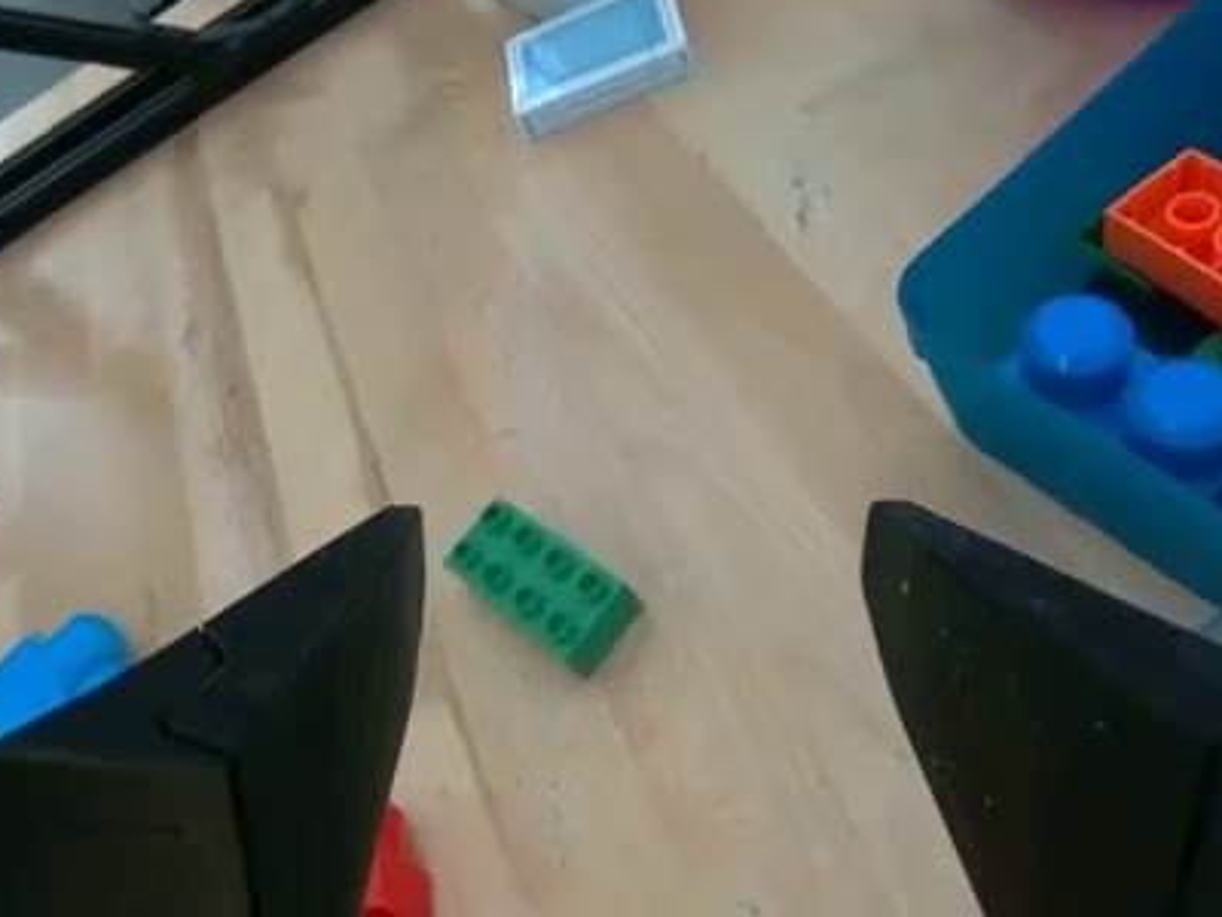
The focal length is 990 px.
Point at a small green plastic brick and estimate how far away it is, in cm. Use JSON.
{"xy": [523, 567], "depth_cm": 33.4}
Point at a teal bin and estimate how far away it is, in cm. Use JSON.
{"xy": [1006, 258], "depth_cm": 29.8}
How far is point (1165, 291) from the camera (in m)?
0.29
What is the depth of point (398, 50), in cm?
60.2
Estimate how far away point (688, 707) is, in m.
0.30
